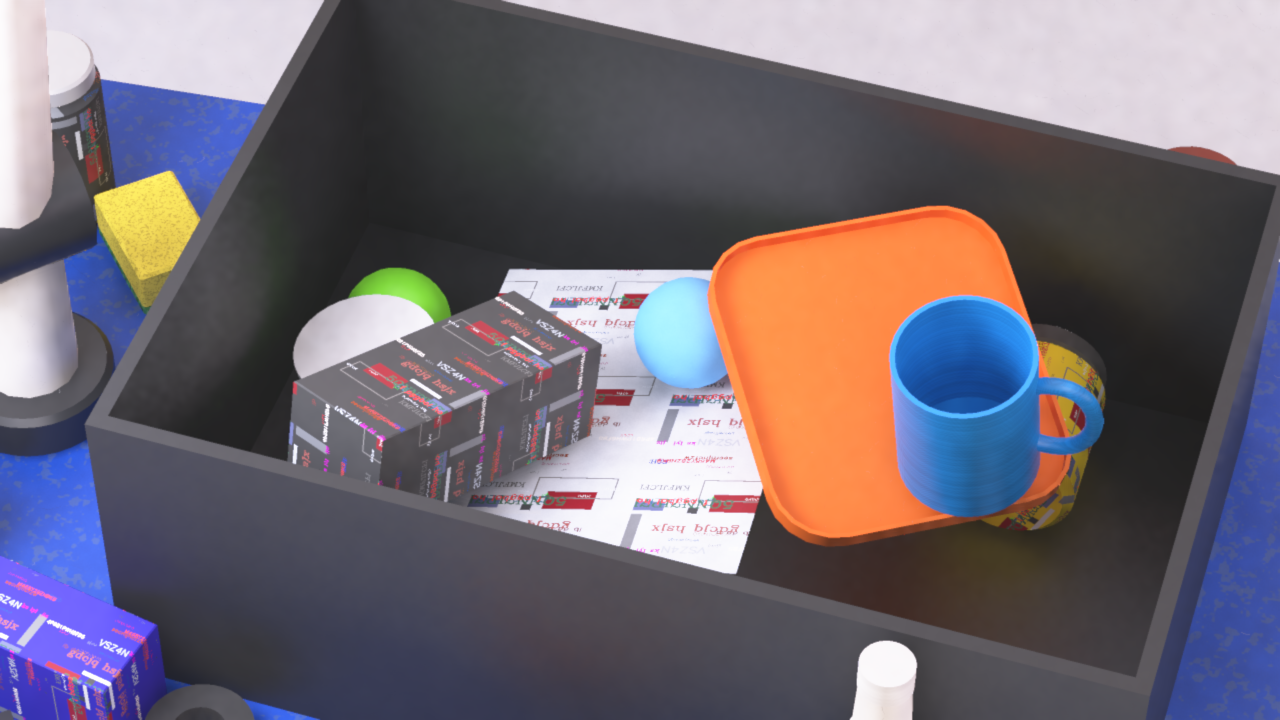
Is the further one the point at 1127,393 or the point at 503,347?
the point at 1127,393

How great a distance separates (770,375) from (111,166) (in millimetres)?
522

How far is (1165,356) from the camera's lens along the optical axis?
7.428 ft

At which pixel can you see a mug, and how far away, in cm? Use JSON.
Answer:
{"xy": [968, 377], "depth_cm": 210.3}

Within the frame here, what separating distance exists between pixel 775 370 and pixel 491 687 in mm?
253

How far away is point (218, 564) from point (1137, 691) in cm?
53.0

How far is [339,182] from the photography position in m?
2.322

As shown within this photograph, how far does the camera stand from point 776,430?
2107 mm

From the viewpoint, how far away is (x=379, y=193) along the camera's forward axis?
7.824ft

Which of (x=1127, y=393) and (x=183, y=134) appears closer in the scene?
(x=1127, y=393)

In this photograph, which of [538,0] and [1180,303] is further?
[538,0]

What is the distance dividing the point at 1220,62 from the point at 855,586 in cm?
149.7

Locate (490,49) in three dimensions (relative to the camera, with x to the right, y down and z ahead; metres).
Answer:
(-0.093, -0.193, 2.255)

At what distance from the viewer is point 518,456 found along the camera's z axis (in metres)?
2.113

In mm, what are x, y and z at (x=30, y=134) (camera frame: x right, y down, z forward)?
(-350, -129, 2077)

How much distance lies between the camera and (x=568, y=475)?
83.85 inches

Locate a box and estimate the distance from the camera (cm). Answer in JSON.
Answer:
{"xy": [451, 401], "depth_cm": 205.2}

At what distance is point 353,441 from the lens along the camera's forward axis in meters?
2.030

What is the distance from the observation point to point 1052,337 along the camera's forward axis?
2238mm
